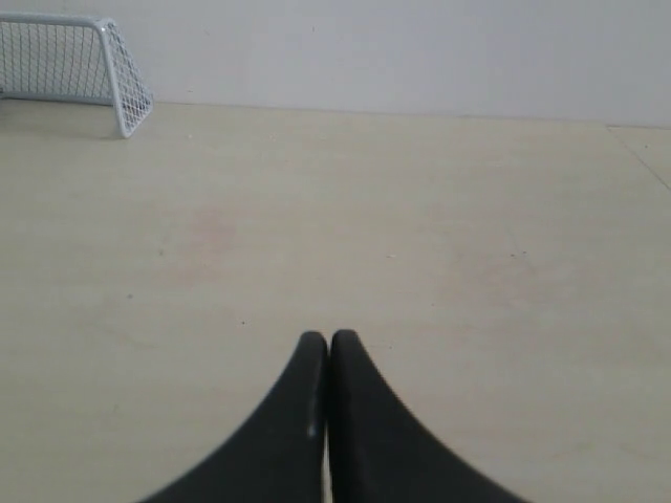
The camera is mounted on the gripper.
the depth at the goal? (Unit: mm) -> 617 mm
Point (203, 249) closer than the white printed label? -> I'd need a view that shows the white printed label, and this one doesn't.
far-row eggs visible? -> no
